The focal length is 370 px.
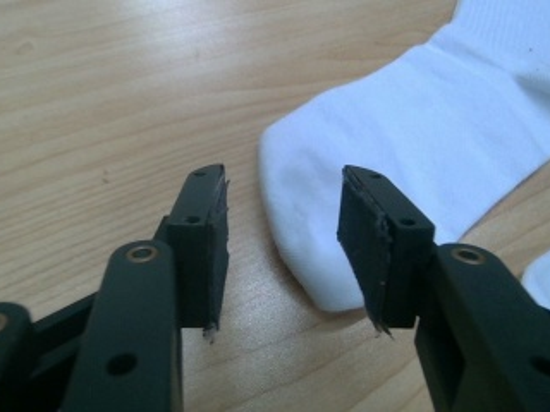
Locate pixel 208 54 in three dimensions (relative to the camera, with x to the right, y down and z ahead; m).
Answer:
(-0.033, -0.074, 0.181)

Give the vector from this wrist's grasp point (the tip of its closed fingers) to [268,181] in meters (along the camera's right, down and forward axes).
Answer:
(-0.003, -0.005, 0.037)

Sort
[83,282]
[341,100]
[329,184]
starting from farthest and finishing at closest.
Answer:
[341,100] → [329,184] → [83,282]

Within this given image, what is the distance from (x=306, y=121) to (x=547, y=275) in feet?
0.355

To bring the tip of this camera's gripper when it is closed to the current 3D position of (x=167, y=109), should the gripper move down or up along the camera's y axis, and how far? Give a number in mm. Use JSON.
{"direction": "up", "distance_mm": 38}

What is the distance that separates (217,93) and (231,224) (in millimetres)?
67

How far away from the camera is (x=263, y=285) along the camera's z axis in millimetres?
129

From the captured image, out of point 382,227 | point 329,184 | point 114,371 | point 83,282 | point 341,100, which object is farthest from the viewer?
point 341,100

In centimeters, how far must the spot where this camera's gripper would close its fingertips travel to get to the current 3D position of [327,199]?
3.9

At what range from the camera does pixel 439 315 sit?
0.238ft

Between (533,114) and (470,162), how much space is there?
4.7 centimetres

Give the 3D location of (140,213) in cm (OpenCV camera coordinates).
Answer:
(-5.0, 0.3, 13.7)

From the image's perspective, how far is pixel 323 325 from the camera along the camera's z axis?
4.89 inches

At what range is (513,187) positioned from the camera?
158 mm

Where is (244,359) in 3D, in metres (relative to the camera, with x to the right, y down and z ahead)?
(-0.010, 0.048, 0.117)

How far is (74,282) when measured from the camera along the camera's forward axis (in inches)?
4.84

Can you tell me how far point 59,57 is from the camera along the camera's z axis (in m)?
0.171

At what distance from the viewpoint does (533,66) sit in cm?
18.9

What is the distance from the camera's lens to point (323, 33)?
19.6 centimetres

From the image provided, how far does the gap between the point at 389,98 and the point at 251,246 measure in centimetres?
9.6

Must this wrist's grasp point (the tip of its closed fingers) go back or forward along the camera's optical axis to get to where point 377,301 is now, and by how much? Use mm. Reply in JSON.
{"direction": "back", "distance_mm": 22}

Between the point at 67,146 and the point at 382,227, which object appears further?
the point at 67,146

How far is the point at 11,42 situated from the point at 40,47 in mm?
15

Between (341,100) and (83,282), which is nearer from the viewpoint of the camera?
(83,282)

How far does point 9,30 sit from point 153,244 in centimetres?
17.5

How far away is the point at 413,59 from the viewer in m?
0.190

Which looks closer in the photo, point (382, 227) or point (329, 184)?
point (382, 227)
